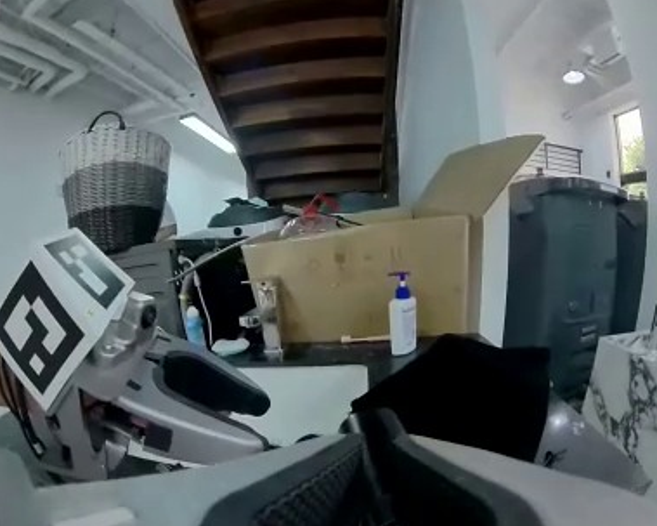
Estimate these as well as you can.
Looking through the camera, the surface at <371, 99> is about 180.7 centimeters away.
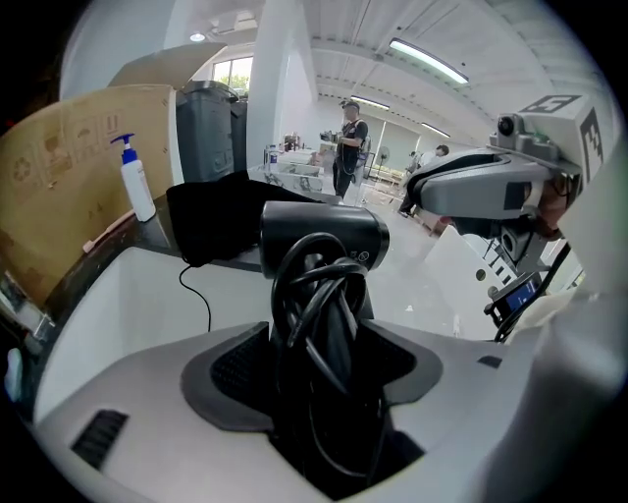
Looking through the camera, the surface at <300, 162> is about 146.7 centimeters away.
